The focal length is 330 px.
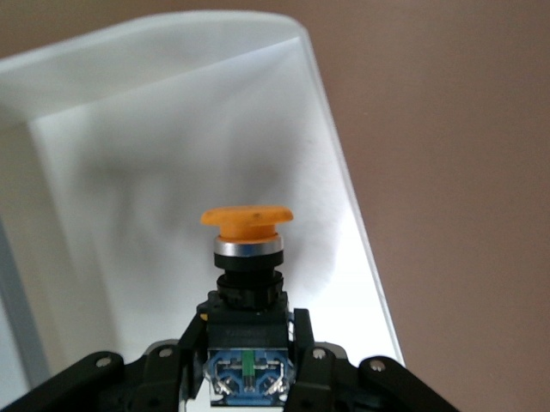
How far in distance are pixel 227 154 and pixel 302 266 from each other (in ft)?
0.28

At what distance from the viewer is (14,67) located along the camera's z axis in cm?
18.8

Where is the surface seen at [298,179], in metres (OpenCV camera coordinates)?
(0.014, -0.018, 0.214)

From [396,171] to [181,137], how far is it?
0.26m

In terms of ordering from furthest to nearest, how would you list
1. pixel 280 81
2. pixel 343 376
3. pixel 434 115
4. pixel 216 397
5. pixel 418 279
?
pixel 418 279 > pixel 434 115 > pixel 280 81 > pixel 216 397 > pixel 343 376

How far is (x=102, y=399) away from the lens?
0.10 metres

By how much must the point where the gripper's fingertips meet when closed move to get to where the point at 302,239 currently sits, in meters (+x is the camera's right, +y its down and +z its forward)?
(0.027, -0.039, 0.051)

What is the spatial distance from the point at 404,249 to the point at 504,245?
0.401 ft

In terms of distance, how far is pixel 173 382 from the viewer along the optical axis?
0.10m

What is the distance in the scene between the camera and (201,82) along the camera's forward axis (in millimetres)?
214

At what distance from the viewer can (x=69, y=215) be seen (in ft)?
0.72

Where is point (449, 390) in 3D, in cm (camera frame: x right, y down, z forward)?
(21.3, 22.8, 40.8)

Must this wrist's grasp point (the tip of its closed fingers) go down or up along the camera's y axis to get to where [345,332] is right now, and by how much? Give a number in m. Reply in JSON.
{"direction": "down", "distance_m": 0.022}

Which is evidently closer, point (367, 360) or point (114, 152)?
point (367, 360)

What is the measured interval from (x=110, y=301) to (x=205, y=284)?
6.6 cm

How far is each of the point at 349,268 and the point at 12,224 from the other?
0.738 ft

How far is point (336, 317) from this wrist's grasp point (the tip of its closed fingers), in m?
0.07

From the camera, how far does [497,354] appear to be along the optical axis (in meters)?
0.41

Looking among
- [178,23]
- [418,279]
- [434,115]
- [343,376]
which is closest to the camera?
[343,376]

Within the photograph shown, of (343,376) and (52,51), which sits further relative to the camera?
(52,51)

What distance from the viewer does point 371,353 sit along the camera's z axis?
0.21 metres

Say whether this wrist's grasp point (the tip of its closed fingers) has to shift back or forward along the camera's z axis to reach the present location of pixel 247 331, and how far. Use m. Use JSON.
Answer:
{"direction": "back", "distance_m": 0.033}

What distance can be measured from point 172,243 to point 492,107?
0.38m

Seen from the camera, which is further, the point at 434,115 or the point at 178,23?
the point at 434,115

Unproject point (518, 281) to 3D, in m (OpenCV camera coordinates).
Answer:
(0.293, 0.091, 0.400)

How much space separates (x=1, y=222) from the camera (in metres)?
0.22

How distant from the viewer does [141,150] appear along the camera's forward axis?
0.22 m
